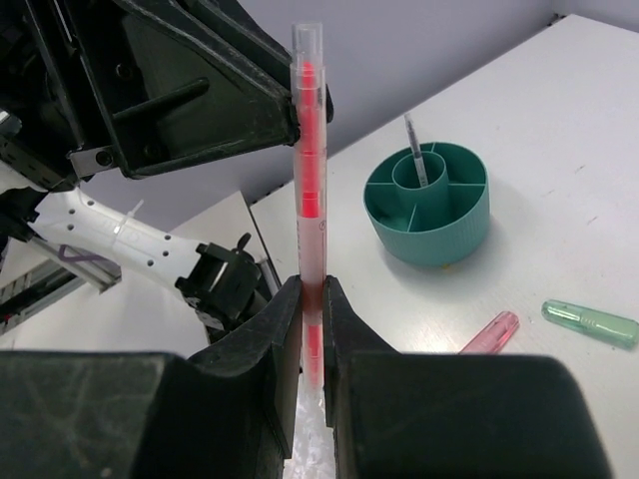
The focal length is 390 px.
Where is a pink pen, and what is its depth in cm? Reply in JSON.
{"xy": [495, 334], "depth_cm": 42.3}
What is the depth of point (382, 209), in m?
0.521
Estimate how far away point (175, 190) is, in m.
0.709
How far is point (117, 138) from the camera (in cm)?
14.5
